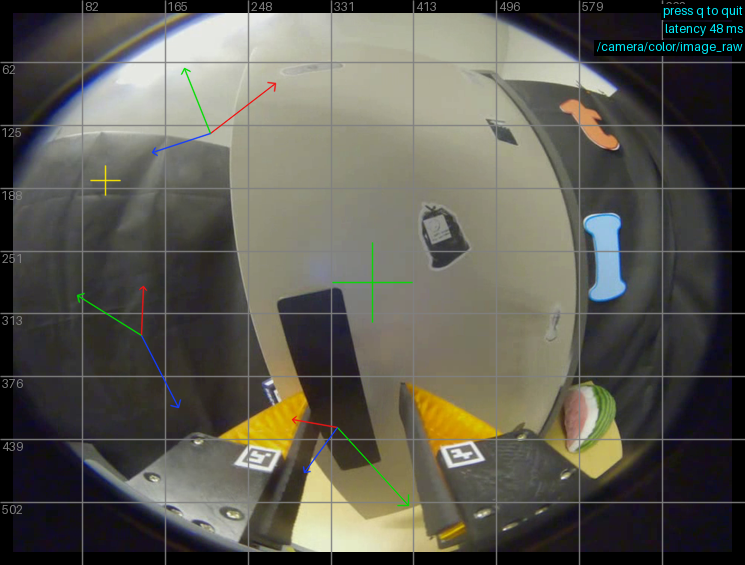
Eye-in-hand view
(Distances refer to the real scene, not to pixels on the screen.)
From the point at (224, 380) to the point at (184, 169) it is 89.5 cm.
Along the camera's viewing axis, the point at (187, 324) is 61.2 cm out.
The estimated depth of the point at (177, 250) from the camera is 60.1 cm.
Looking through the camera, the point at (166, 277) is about 56.2 cm away.
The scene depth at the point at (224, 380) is 69.6 cm.
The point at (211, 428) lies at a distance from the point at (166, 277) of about 62.5 cm.
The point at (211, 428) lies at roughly 58.1 cm from the camera.
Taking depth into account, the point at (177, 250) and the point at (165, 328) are 28.7 cm apart.
